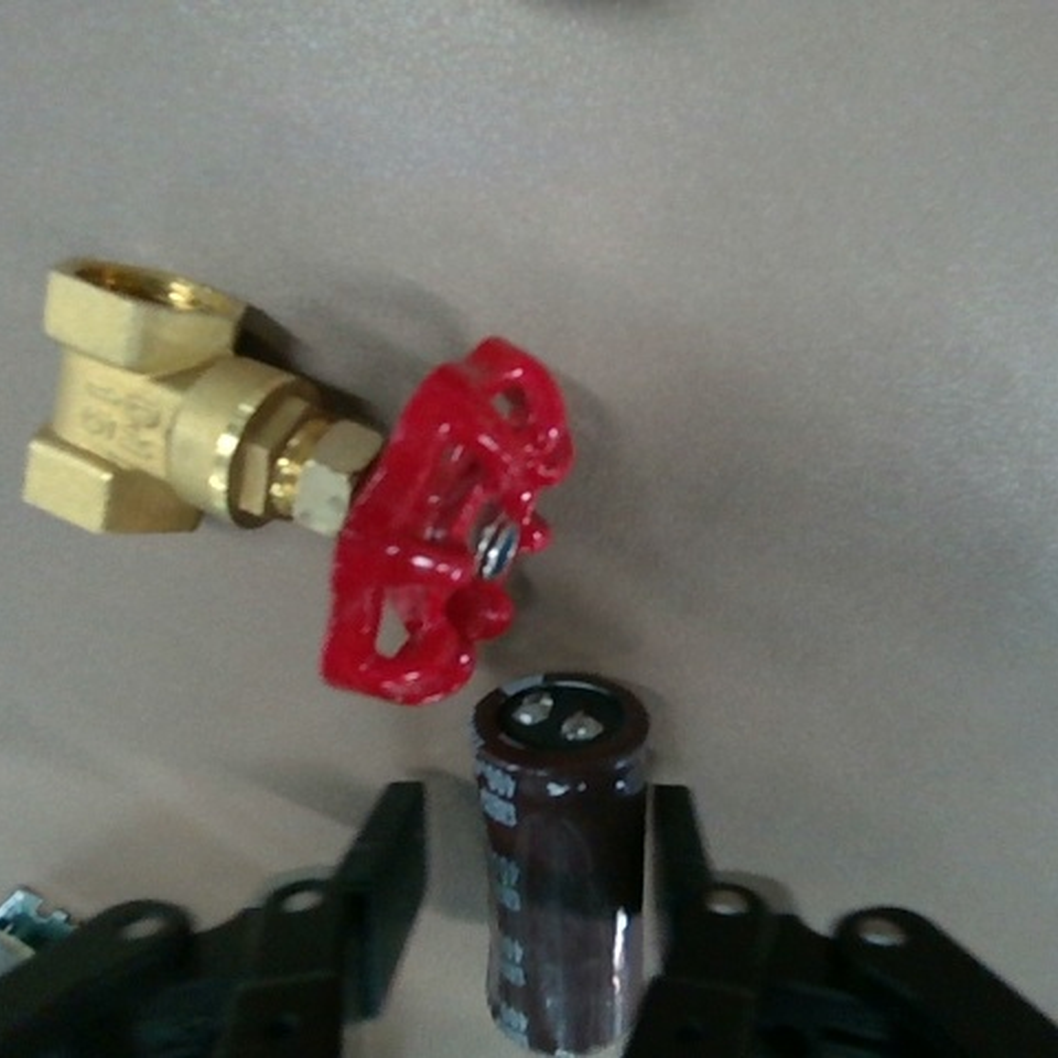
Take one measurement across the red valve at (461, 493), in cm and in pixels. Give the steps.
Physical size ≈ 4.7 cm
Edges: (375, 694), (523, 350)
Apparent size = sqrt((523 - 375)^2 + (694 - 350)^2) = 374 px
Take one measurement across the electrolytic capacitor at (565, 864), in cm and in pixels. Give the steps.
Physical size ≈ 2.6 cm
Edges: (488, 867), (644, 862)
Apparent size = sqrt((644 - 488)^2 + (867 - 862)^2) = 156 px
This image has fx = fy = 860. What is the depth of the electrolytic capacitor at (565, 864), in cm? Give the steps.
Depth = focal length * physical size / apparent size = 860 * 2.6 / 156 = 14.3 cm
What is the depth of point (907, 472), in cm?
14.1
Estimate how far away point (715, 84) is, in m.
0.121
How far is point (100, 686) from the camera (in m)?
0.155
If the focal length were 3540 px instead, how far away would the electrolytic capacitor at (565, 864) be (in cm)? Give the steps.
Depth = focal length * physical size / apparent size = 3540 * 2.6 / 156 = 59.0 cm
